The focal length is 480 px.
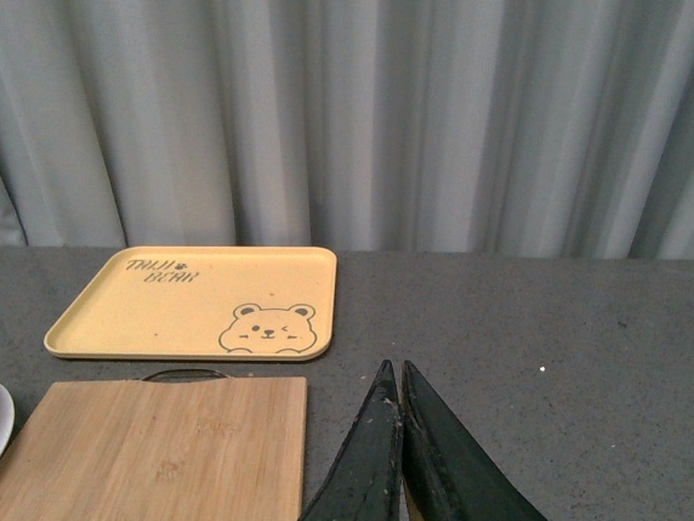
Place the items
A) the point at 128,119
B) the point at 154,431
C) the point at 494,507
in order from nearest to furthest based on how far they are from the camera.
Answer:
1. the point at 494,507
2. the point at 154,431
3. the point at 128,119

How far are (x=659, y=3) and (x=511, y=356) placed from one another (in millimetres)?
445

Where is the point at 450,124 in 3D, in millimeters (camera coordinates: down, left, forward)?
(-178, -136, 635)

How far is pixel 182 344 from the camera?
0.524m

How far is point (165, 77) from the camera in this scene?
581 mm

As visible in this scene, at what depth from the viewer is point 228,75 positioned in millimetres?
618

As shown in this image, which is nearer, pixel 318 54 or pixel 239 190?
pixel 318 54

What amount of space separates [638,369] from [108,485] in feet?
1.647

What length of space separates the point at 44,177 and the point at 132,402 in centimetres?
38.8

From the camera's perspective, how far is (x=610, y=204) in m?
0.677

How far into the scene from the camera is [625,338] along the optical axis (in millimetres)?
539

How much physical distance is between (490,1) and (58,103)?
534 millimetres

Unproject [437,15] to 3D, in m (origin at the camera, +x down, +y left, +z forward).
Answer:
(-0.298, -0.110, 0.587)

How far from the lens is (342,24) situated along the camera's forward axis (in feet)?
1.927

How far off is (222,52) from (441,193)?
13.50 inches

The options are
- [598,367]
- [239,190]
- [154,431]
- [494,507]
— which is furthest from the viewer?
[239,190]

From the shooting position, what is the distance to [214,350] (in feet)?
1.683

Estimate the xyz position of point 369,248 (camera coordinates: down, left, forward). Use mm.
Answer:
(-18, -34, 729)

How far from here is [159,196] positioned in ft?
2.221

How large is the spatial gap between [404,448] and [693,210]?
0.745 meters

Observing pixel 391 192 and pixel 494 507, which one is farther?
pixel 391 192

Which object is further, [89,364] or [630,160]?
[630,160]

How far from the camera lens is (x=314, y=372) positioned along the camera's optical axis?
19.25 inches
